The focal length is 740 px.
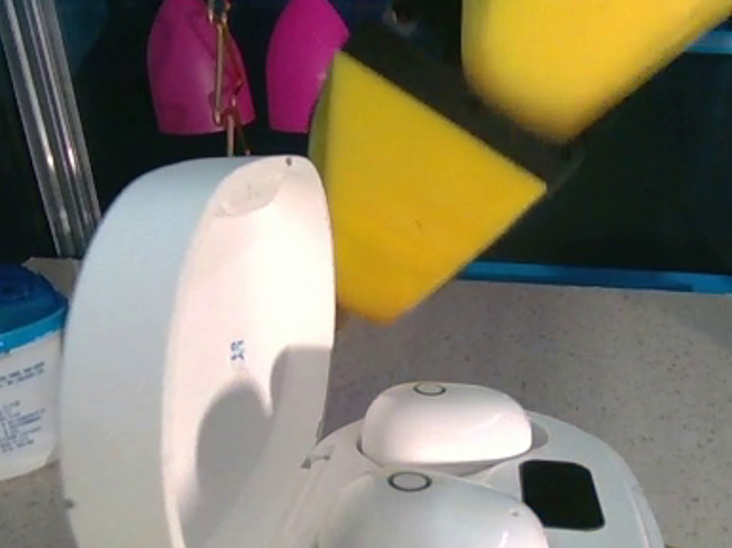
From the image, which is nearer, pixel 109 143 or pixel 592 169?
pixel 592 169

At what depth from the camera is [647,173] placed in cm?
67.2

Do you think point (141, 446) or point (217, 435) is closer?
point (141, 446)

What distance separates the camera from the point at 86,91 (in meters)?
0.784

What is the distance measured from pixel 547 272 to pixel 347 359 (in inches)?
10.27

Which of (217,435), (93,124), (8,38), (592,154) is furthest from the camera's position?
(93,124)

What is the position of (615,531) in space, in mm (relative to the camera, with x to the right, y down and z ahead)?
(24, 25, 68)

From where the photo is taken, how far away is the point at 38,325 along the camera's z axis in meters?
0.432

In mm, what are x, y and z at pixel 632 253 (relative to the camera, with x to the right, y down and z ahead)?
(262, -21, 705)

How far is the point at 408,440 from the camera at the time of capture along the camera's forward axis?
0.280ft

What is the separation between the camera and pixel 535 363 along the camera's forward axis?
541 millimetres

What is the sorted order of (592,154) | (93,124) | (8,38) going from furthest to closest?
1. (93,124)
2. (8,38)
3. (592,154)

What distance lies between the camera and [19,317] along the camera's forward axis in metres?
0.431

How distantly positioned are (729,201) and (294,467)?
0.673 metres

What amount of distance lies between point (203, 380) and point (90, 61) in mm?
767

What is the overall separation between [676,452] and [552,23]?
41.0 cm

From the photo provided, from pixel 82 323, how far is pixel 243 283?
36 millimetres

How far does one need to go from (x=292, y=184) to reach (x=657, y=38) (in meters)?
0.045

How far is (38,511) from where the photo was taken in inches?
16.91

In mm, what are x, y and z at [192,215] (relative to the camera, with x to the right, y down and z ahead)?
(-13, -4, 58)

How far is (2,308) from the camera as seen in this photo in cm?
43.3

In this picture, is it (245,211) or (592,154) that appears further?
(592,154)

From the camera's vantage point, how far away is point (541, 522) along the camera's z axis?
7.0 cm
